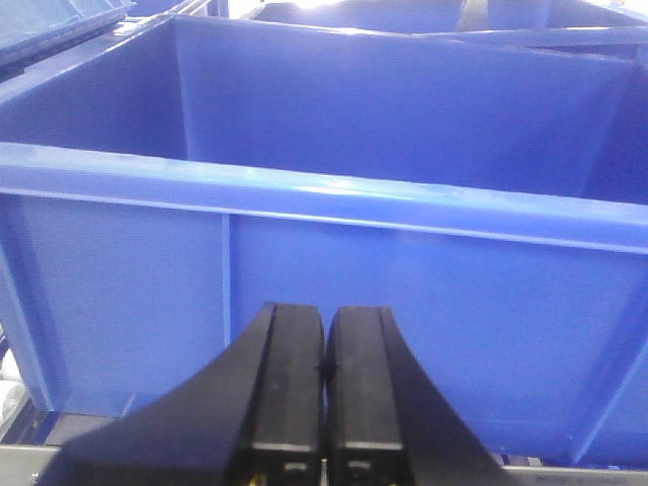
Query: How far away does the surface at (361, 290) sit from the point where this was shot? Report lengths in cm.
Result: Close to 23.5 centimetres.
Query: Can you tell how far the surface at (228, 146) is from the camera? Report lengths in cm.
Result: 54.5 centimetres from the camera.
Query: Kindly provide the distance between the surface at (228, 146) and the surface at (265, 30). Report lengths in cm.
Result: It's about 12.7 centimetres.
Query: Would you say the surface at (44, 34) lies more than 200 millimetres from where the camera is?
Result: Yes.
